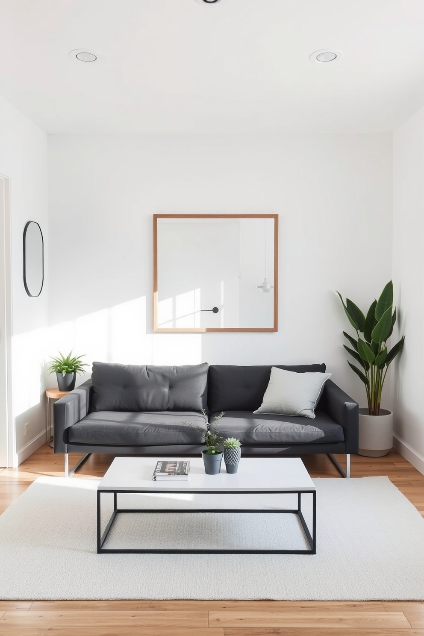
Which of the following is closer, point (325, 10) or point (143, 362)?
point (325, 10)

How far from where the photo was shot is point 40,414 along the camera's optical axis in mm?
4465

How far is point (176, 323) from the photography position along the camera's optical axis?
4613 millimetres

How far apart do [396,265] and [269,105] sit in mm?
1763

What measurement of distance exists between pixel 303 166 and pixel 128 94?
173 centimetres

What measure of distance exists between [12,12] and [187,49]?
0.95 meters

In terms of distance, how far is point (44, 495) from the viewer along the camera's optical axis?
134 inches

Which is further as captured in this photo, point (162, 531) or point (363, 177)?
point (363, 177)

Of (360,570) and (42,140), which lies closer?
(360,570)

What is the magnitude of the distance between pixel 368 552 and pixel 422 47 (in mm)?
2807

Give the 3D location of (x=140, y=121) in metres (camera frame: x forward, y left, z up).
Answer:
(4.19, 0.59, 1.62)

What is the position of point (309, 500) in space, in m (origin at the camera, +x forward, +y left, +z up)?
(3.29, -0.63, -1.18)

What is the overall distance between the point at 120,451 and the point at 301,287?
216cm

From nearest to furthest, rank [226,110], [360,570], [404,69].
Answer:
[360,570] < [404,69] < [226,110]

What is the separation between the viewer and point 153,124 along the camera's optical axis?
168 inches

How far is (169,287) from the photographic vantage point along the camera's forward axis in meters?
4.60

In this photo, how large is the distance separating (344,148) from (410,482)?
286 centimetres

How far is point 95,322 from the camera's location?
4.64 metres

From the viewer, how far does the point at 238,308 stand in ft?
15.0

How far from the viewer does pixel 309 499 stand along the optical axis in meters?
3.31

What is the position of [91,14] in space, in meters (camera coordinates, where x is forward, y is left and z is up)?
(2.56, 0.61, 1.53)

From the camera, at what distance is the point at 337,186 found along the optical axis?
4.58 meters

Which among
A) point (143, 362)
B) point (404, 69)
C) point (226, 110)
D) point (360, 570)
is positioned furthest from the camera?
point (143, 362)
